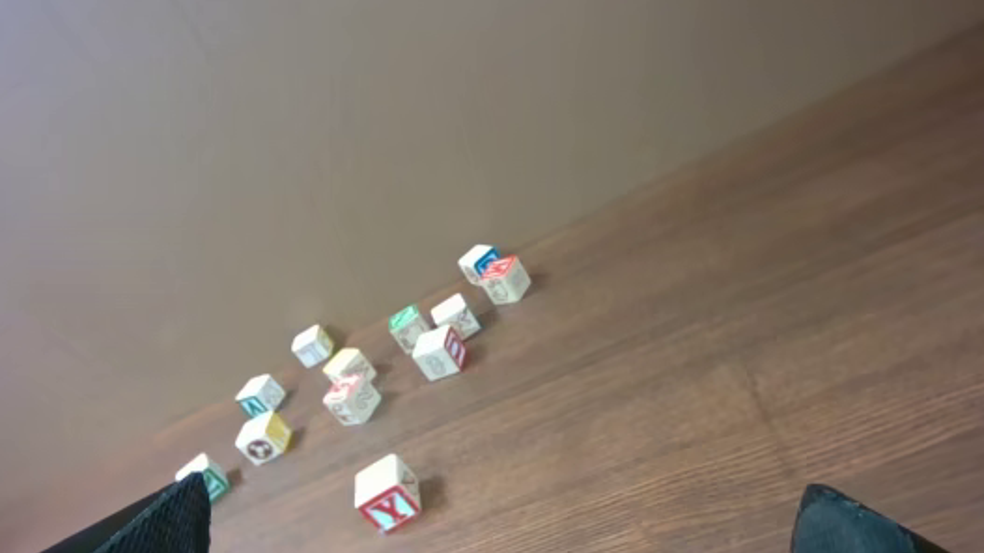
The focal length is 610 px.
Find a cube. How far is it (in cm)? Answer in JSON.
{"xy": [385, 481], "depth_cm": 37.3}
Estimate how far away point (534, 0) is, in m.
0.524
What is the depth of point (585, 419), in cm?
37.4
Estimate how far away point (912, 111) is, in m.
0.471
